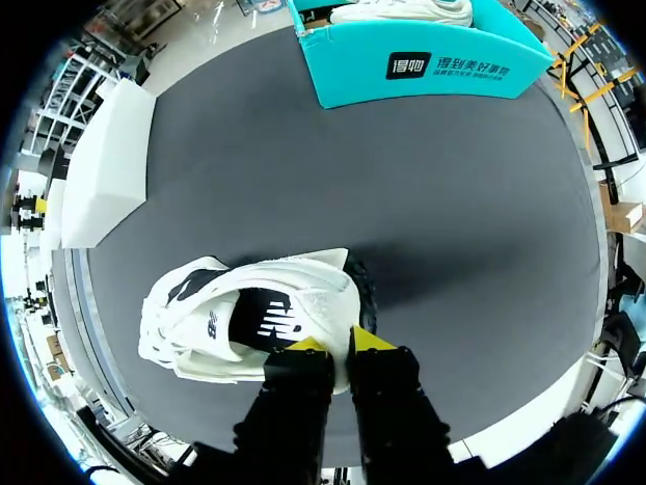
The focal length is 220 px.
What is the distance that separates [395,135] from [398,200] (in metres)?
0.099

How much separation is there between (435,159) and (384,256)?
0.159 m

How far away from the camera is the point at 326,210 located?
28.7cm

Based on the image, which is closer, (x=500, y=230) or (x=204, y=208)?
(x=500, y=230)

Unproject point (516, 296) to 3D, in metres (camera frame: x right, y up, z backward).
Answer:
(0.313, -0.088, -0.242)

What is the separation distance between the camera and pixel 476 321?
25.4 cm

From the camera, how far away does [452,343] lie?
0.259 metres

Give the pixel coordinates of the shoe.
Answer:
[245, 324]

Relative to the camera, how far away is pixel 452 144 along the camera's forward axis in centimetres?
26.1

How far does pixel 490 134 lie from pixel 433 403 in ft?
1.540

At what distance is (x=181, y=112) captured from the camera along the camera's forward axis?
0.332 m

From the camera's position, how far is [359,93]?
0.258 meters

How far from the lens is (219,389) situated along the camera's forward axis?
0.317 m

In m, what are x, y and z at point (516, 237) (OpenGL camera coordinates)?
(0.304, 0.010, -0.244)

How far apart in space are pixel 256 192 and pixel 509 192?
1.297 feet

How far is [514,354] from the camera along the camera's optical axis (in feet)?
0.779
